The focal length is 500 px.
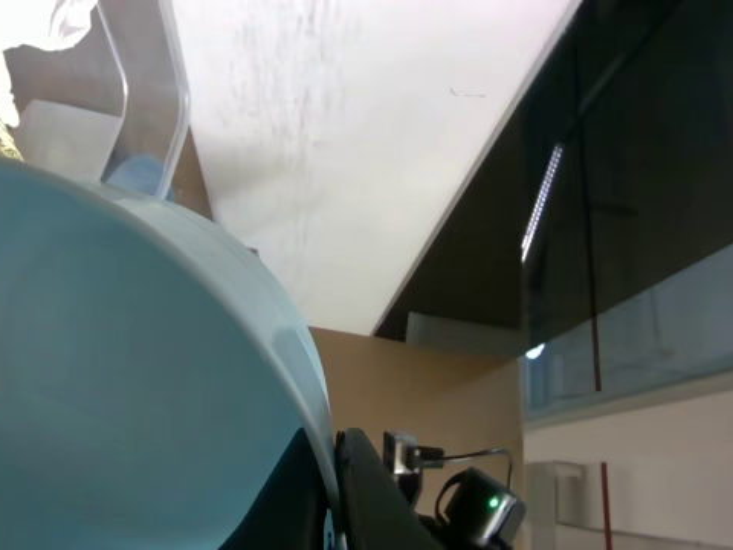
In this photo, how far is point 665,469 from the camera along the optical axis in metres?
2.62

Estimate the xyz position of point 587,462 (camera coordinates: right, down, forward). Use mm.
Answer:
(1356, 1158, 3173)

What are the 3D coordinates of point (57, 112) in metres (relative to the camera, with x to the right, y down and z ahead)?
(-0.163, -0.086, 0.246)

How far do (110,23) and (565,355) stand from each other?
11.137 ft

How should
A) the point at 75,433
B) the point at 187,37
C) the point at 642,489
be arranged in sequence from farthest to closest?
the point at 642,489, the point at 187,37, the point at 75,433

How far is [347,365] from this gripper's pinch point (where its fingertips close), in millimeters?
1203

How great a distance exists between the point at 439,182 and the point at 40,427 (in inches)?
23.51

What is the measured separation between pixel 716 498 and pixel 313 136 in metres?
2.70

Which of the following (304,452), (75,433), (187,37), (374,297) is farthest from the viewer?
(374,297)

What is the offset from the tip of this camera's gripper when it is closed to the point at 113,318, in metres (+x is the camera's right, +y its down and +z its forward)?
(-0.058, -0.022, 0.032)

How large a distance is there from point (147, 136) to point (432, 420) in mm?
1152

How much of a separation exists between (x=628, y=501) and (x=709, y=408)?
873 mm

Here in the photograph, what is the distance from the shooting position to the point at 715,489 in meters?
2.38

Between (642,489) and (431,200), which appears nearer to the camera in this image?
(431,200)

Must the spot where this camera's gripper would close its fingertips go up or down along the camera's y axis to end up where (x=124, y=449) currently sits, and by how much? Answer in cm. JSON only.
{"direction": "down", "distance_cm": 1.9}

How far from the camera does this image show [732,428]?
2258 mm

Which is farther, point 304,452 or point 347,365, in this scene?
point 347,365

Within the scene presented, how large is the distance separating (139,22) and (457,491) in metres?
0.53

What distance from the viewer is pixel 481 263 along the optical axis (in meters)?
1.12

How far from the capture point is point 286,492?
0.223 feet

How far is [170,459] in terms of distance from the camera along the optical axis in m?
0.14

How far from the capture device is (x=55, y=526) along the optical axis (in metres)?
0.14

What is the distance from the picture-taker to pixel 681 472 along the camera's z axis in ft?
8.29

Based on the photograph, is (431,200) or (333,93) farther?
(431,200)

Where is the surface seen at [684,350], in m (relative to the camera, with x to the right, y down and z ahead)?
(1.470, 0.351, 2.416)

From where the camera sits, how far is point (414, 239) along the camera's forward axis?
0.83 meters

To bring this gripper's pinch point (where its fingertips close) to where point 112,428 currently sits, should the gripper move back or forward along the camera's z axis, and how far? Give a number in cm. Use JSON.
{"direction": "forward", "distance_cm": 4.6}
